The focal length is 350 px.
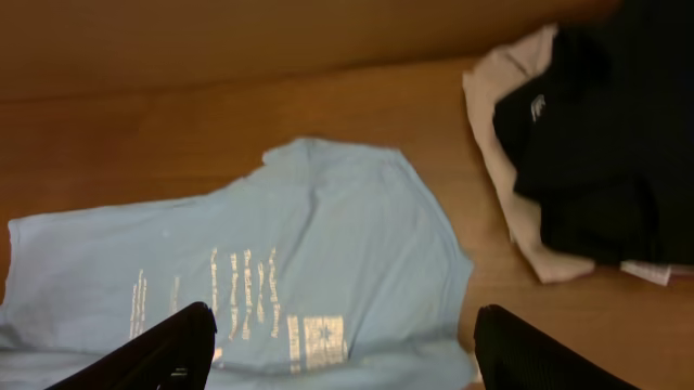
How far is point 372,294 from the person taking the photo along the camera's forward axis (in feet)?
1.353

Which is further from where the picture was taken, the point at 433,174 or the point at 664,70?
the point at 433,174

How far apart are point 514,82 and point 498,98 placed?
24 mm

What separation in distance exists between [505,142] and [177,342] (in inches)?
13.26

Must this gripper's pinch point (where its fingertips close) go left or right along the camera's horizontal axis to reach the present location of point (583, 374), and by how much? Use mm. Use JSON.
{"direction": "right", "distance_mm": 40}

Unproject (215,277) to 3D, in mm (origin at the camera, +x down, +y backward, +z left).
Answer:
(114, -473, 173)

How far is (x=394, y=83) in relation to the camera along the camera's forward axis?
1.595ft

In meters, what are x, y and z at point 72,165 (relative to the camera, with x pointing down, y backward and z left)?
(-0.049, -0.607, 0.473)

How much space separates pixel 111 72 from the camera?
0.557 metres

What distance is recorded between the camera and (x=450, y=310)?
386 mm

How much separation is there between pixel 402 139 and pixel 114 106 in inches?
20.40

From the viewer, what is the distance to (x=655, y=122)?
24.8cm

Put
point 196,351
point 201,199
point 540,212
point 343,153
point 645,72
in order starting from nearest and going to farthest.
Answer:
point 196,351 → point 645,72 → point 540,212 → point 343,153 → point 201,199

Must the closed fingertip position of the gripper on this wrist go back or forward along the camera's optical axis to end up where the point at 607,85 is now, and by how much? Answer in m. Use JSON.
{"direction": "forward", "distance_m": 0.156}

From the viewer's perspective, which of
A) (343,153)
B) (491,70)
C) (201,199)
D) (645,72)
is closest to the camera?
(645,72)

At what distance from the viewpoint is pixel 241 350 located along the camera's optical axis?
17.09 inches

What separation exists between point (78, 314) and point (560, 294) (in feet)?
2.093

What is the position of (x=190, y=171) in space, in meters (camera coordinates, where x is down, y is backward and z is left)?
(-0.033, -0.535, 0.234)

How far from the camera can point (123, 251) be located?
0.525 metres

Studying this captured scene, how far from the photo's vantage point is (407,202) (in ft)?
1.422

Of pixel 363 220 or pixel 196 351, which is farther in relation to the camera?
pixel 363 220

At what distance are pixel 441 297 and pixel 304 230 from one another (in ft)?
0.614

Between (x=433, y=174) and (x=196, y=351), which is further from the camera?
(x=433, y=174)

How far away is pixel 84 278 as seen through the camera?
0.530 metres

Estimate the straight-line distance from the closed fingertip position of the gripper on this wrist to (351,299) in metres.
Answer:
0.335

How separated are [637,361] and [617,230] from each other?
0.539ft

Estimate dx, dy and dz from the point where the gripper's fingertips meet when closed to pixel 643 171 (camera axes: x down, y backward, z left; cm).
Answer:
(-5.0, -15.6, -21.6)
